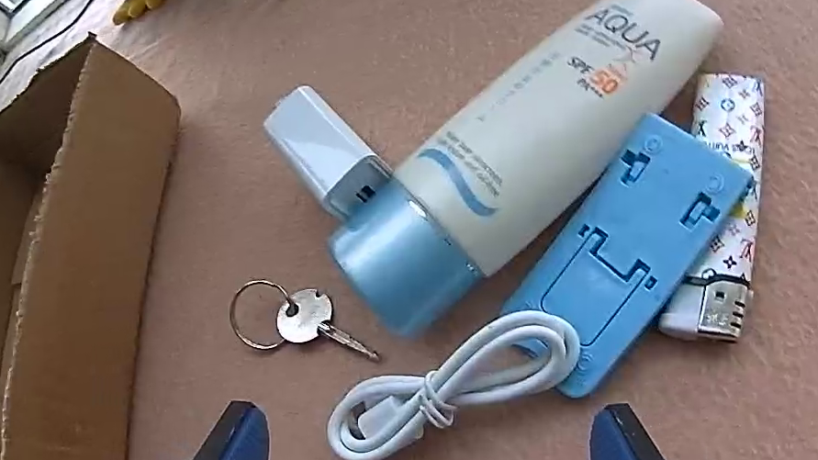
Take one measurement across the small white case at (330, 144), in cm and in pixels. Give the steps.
Real span ≈ 2.2 cm
Edge pixels: (297, 175), (350, 127)
Span in pixels = √((350 - 297)² + (175 - 127)²) = 72 px
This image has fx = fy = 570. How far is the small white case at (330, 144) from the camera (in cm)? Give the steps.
Depth = focal length × real span / span in pixels = 570 × 2.2 / 72 = 17.4 cm
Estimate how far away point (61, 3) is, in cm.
47.0
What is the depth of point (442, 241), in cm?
15.2
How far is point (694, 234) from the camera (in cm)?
13.5
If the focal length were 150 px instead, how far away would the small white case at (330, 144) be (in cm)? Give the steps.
Depth = focal length × real span / span in pixels = 150 × 2.2 / 72 = 4.6 cm
